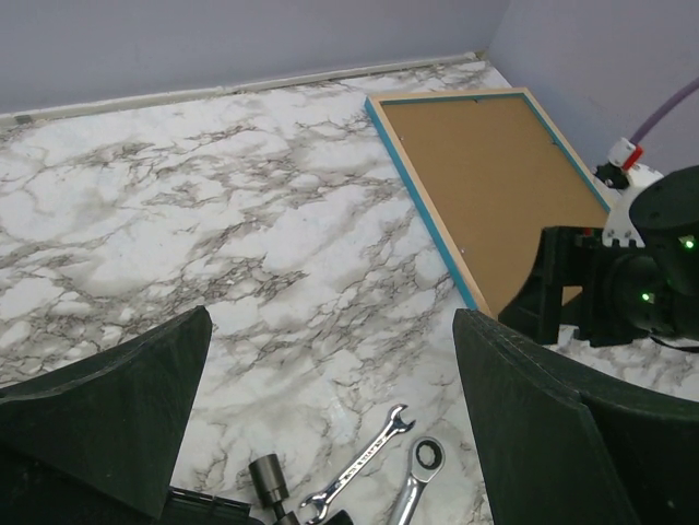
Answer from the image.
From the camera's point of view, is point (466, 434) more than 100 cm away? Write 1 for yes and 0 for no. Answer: 0
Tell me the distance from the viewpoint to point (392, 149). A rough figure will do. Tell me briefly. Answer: Estimated at 65 cm.
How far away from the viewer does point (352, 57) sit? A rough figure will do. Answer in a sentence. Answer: It's roughly 74 cm from the lens.
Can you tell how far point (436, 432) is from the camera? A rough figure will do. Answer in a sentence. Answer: It's about 46 cm away.
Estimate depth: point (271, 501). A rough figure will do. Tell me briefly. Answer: Estimated at 37 cm.
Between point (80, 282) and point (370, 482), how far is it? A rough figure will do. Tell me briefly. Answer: Around 37 cm.
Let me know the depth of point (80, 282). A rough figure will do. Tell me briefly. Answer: Around 45 cm.
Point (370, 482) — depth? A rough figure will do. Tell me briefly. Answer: Approximately 42 cm.
